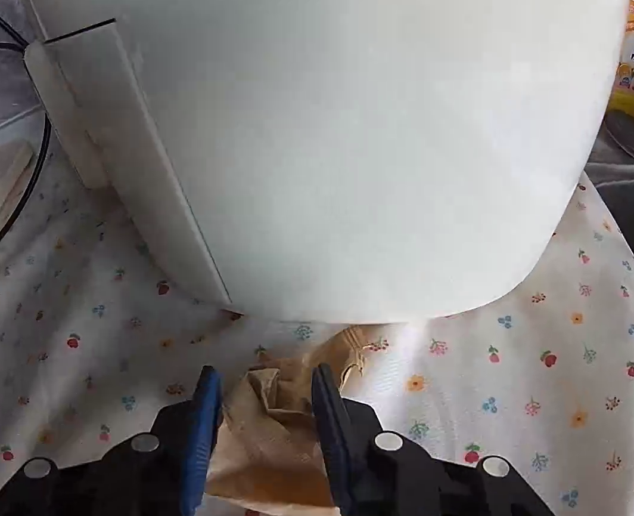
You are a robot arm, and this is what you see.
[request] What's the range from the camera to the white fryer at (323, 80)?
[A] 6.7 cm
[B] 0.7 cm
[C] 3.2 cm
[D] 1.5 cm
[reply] [A]
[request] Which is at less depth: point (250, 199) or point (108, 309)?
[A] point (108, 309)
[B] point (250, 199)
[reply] [B]
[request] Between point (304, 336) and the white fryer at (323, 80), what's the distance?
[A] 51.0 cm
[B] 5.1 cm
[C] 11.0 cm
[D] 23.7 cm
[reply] [C]
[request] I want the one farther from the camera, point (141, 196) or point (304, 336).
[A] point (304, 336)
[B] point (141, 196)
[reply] [A]
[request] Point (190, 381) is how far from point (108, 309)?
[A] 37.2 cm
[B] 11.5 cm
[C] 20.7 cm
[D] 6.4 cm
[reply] [D]
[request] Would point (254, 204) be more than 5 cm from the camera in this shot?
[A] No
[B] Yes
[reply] [B]
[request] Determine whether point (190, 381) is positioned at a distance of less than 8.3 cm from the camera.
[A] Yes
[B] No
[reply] [B]
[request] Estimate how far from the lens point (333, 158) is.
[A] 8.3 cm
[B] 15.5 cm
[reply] [A]
